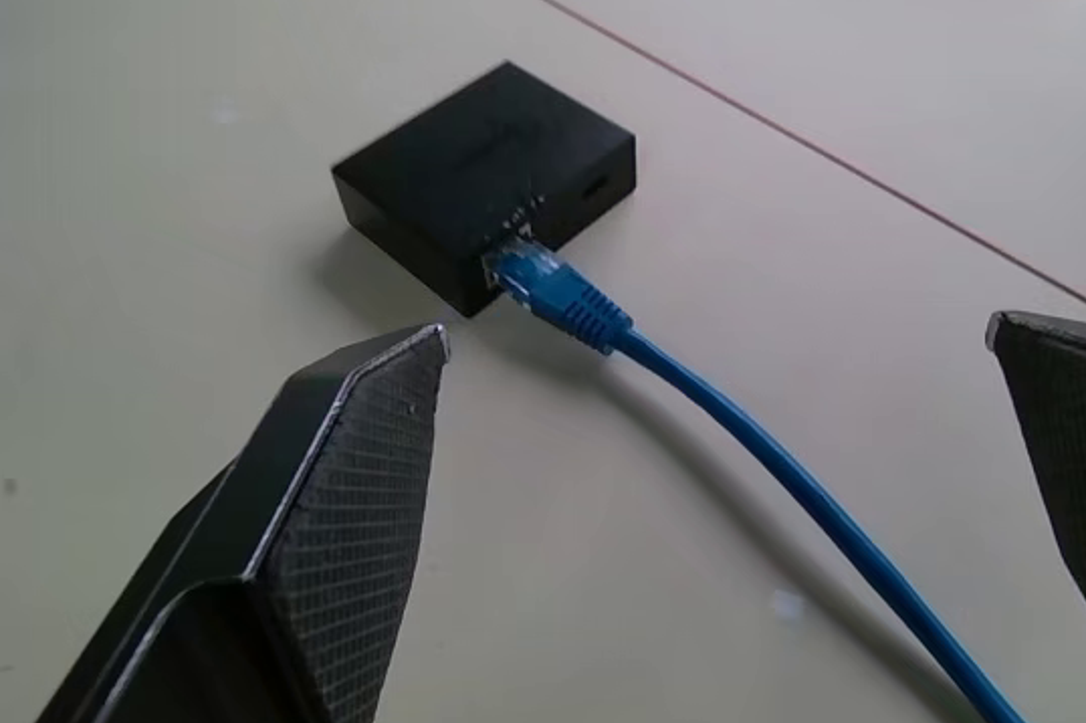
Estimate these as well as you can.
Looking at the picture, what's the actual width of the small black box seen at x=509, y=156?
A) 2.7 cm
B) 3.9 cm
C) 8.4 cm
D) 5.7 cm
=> D)
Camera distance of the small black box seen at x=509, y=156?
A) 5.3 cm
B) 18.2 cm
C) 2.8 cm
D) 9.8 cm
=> B)
